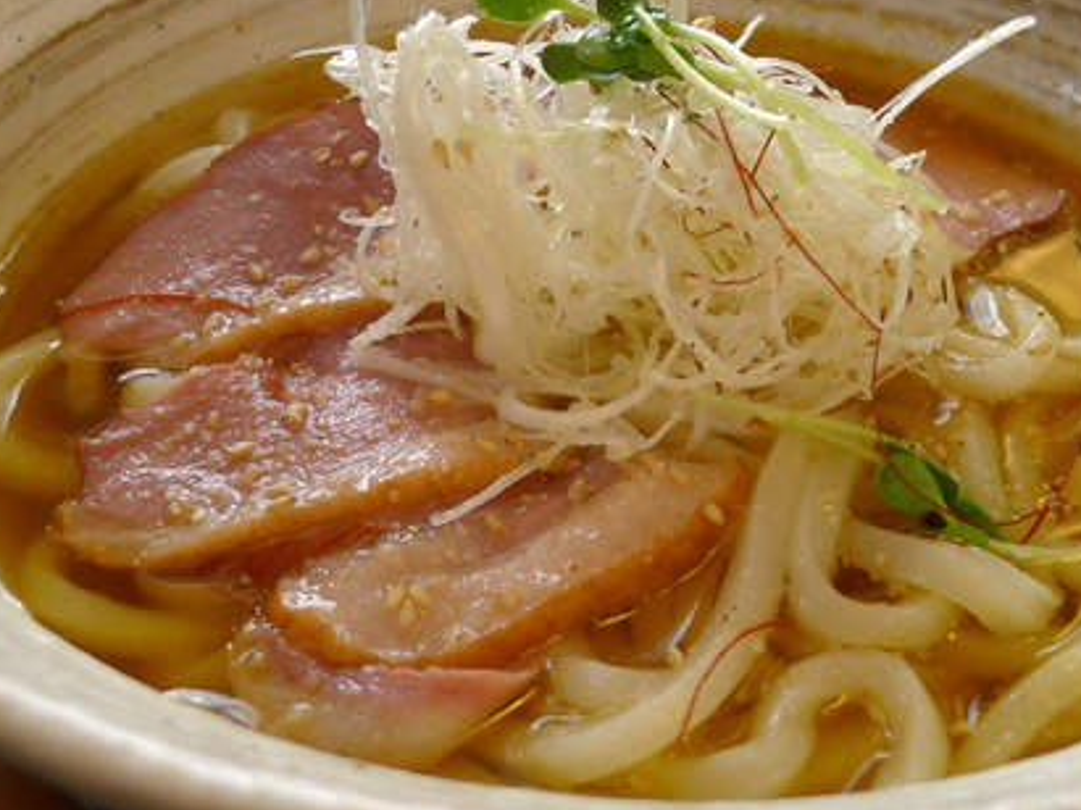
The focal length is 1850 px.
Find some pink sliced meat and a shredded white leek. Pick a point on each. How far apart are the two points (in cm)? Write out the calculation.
Pink sliced meat: pixel (511, 564), depth ~ 20.8 cm
Shredded white leek: pixel (645, 222), depth ~ 21.9 cm
Gap in the image plane ~ 4.2 cm
Depth gap = 21.9 - 20.8 = 1.1 cm
Straight-line distance = sqrt(gap in the image plane**2 + depth gap**2) = sqrt(4.2**2 + 1.1**2) = 4.3 cm
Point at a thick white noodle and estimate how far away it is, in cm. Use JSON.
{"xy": [700, 661], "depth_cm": 20.6}
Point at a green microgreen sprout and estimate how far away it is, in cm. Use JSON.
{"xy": [593, 46], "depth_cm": 22.1}
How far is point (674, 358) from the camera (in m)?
0.22
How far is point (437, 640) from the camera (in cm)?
20.0
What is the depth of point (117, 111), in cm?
25.9
